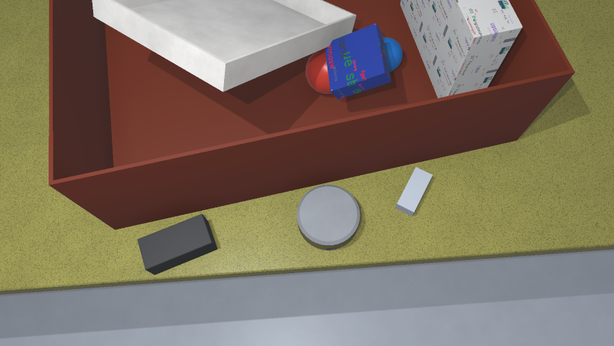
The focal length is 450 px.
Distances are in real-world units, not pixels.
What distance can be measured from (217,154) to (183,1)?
27.7 centimetres

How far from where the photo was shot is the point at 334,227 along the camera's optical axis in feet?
1.960

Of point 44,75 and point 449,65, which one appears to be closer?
point 449,65

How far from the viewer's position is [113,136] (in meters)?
0.698

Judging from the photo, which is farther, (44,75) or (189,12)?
(44,75)

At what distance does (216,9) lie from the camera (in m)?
0.650

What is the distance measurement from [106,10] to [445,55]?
44.9 centimetres

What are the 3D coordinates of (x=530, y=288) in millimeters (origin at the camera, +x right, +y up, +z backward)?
(584, -302, -1186)

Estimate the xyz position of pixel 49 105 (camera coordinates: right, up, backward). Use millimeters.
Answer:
(-298, 78, -526)

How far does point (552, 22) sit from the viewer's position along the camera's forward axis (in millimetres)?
764

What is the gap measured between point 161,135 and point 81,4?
0.767 feet

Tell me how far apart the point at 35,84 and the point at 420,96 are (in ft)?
2.049

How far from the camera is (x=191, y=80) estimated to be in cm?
73.5

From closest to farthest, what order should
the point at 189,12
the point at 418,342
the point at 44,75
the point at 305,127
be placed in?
the point at 305,127 → the point at 189,12 → the point at 44,75 → the point at 418,342

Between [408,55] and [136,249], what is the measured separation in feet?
1.681

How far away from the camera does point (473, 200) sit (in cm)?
64.4

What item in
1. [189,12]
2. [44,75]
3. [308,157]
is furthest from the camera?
[44,75]

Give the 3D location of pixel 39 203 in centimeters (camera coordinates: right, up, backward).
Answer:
(-39.0, -4.4, -66.1)

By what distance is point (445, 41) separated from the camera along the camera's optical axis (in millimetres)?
636

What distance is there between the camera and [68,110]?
1.854 feet

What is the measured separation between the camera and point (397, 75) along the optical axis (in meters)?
0.727

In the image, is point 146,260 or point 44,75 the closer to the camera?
point 146,260

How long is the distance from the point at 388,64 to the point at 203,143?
30.6 cm
